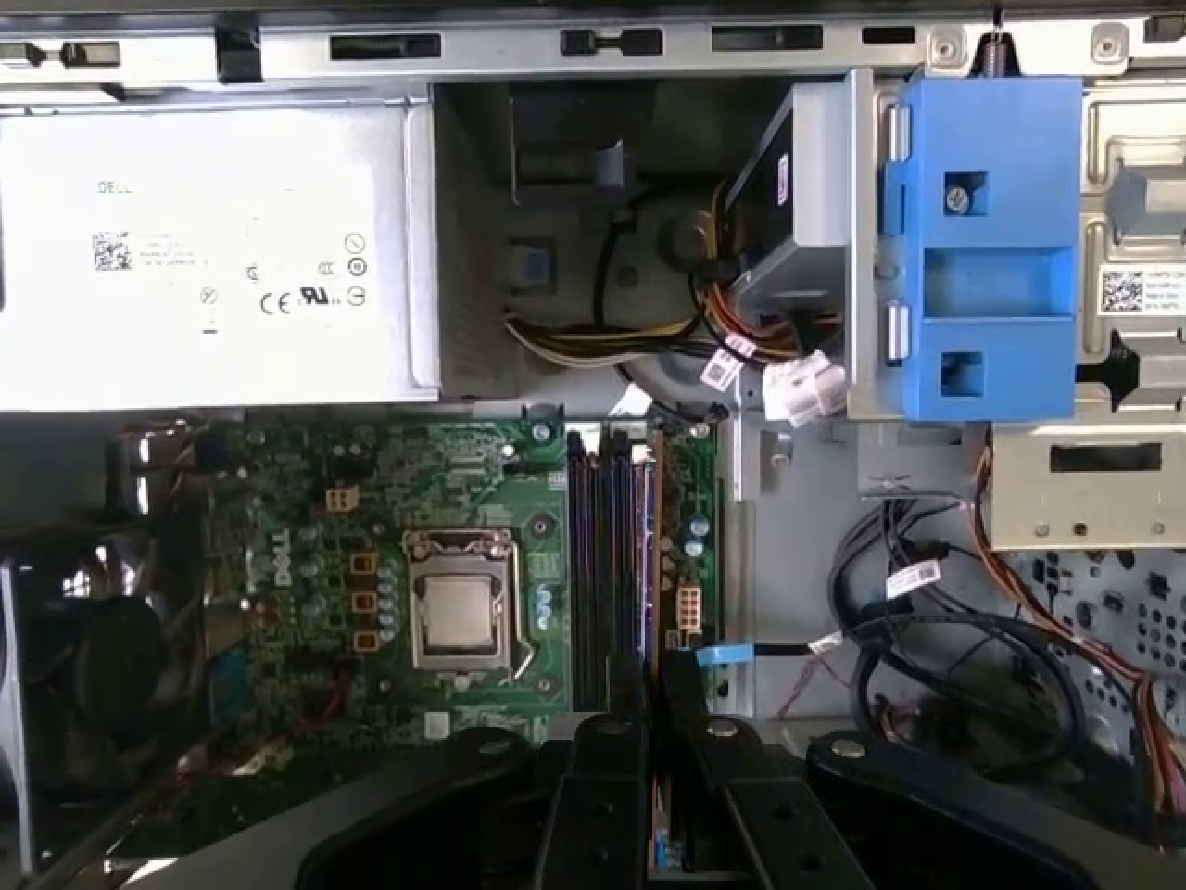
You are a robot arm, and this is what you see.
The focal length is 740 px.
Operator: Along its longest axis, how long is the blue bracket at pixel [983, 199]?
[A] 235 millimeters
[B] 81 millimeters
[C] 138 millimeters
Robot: [B] 81 millimeters
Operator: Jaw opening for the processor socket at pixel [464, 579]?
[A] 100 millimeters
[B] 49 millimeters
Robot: [B] 49 millimeters
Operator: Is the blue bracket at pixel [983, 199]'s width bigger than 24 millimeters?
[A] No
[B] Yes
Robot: [B] Yes
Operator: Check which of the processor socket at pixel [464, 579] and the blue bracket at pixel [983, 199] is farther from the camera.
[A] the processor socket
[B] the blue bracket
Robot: [A] the processor socket
